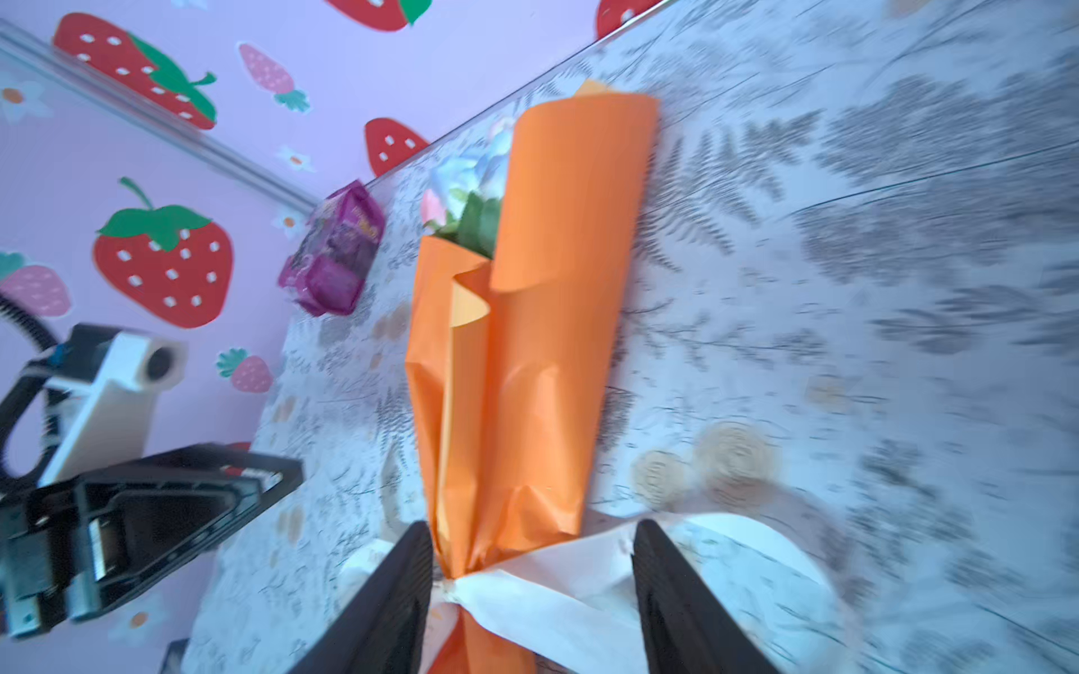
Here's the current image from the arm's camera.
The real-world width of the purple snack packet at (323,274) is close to 97 mm.
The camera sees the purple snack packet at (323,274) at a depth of 493 mm.
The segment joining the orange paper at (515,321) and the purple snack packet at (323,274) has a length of 387 mm.
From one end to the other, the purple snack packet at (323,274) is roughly 171 mm.
